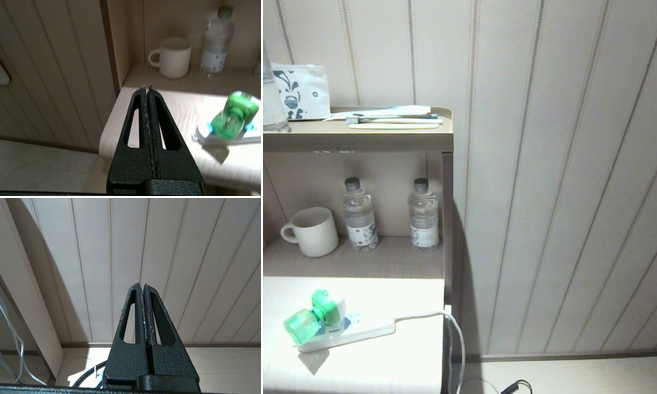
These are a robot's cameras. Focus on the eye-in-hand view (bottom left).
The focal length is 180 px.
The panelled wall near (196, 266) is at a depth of 69 centimeters.
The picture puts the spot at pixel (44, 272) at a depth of 73 centimeters.
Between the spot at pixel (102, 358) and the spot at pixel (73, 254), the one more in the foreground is the spot at pixel (73, 254).
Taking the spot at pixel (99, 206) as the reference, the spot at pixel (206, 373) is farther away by 36 centimeters.
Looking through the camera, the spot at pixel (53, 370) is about 87 centimeters away.
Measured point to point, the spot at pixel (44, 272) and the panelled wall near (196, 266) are 62 centimeters apart.
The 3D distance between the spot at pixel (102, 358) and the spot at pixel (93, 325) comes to 22 centimeters.
